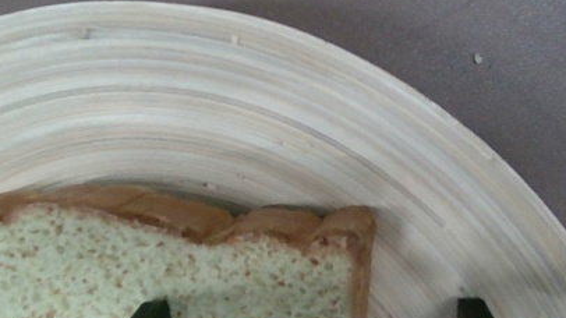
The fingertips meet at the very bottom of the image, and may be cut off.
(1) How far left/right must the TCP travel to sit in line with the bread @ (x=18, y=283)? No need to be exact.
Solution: 8 cm to the left
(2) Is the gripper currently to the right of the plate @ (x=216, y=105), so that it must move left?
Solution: yes
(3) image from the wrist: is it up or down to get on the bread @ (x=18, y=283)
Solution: up
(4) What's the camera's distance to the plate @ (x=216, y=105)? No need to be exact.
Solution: approximately 15 cm
